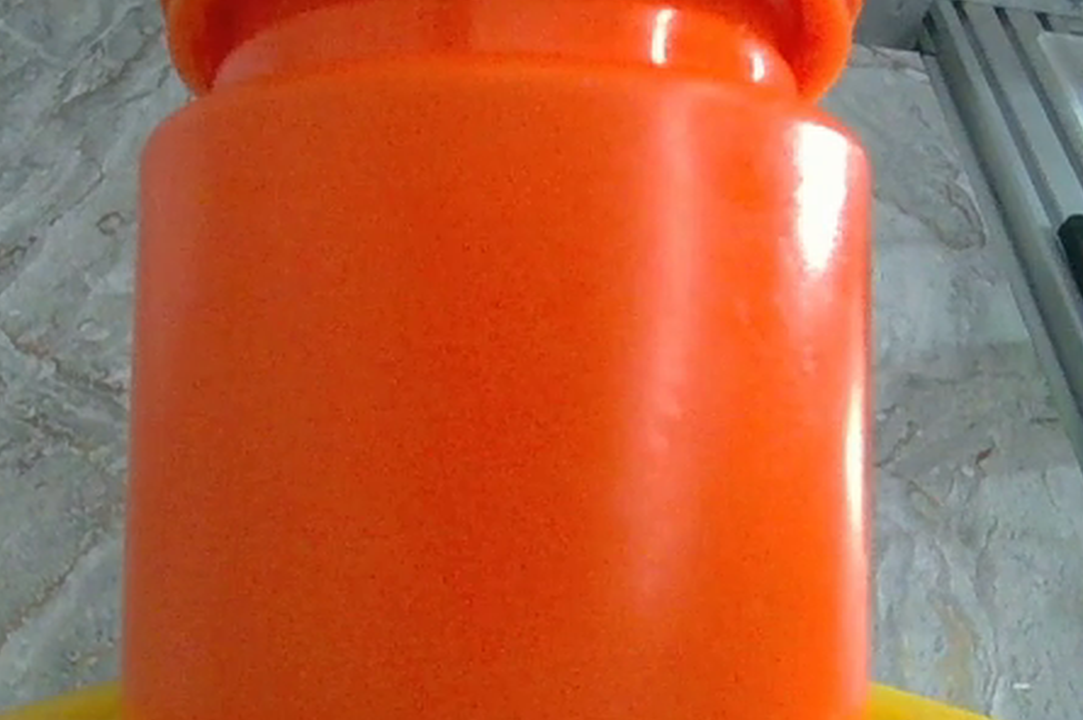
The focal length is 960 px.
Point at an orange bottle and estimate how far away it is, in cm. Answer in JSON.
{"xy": [492, 657], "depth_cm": 4.8}
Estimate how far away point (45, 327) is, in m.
0.394
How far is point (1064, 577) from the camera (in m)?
0.377
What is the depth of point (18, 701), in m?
0.304
